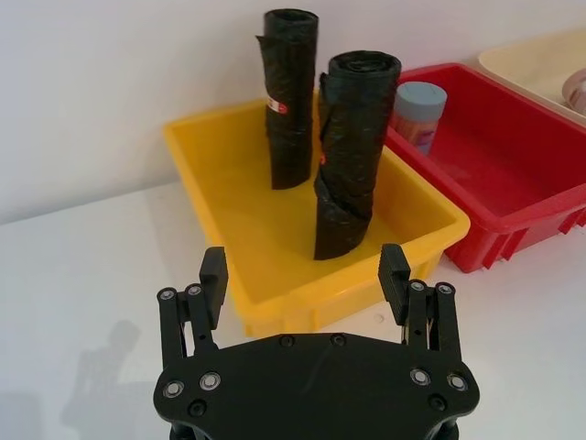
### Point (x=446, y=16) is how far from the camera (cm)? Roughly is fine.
Approximately 42 cm.

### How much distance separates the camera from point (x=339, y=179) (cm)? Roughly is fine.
28 cm.

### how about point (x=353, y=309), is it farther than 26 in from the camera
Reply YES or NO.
NO

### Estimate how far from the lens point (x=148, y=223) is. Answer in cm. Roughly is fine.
Depth: 36 cm.

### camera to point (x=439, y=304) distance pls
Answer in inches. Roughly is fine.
Approximately 6 in.

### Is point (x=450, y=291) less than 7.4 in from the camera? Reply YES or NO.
YES

